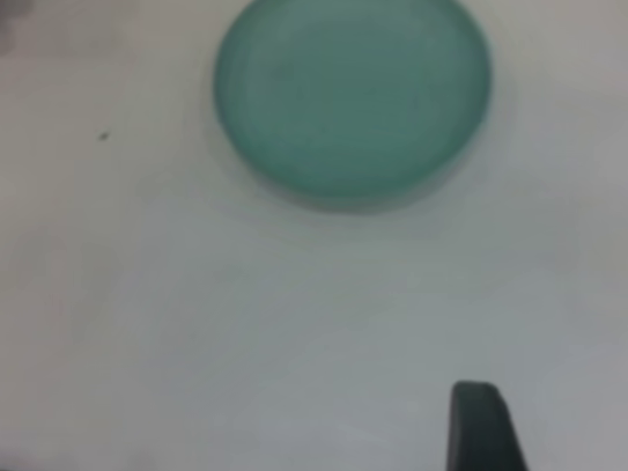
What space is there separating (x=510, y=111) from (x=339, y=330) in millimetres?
203

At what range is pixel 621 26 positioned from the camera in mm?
533

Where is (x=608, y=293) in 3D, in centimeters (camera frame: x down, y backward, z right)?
(3.7, -45.3, 19.0)

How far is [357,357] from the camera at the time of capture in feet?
1.48

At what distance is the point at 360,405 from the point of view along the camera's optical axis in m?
0.44

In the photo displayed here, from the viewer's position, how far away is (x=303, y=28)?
0.54 m

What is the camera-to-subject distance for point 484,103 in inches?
19.62

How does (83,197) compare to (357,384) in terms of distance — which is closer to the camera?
(357,384)

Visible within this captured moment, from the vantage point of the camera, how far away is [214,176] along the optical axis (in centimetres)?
50.8

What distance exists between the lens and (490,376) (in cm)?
43.8

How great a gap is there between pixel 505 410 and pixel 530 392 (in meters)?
0.02

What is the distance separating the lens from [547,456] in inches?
16.47

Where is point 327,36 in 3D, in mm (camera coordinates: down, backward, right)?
(-151, -540, 11)

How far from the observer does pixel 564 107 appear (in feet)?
1.67

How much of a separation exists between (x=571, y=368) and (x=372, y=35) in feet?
0.92

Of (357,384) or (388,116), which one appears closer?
(357,384)

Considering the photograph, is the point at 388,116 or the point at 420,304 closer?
the point at 420,304

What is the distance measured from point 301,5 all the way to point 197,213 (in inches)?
7.23

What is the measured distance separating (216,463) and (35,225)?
213 millimetres

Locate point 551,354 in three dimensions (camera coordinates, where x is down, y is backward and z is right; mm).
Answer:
(75, -441, 149)

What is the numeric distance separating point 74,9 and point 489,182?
13.97 inches
